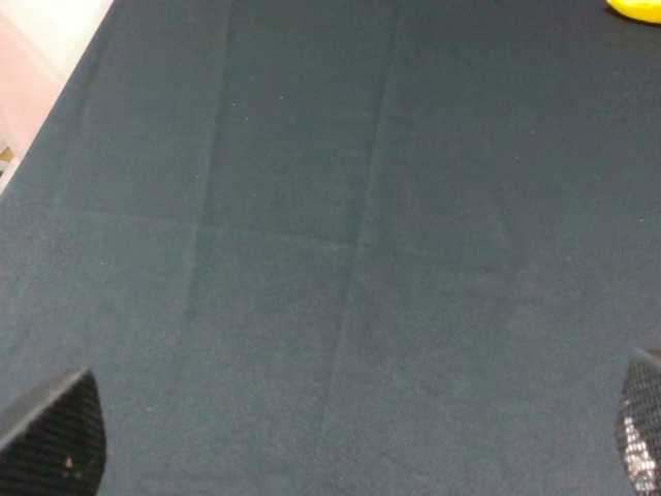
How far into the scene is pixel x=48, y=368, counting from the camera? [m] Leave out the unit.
0.353

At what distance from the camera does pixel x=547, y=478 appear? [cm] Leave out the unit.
33.3

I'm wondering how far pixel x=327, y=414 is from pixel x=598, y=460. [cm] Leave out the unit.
14.6

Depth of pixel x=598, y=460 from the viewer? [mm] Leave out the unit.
339

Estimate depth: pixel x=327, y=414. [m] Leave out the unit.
0.346

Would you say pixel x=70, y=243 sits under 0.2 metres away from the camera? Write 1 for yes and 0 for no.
0

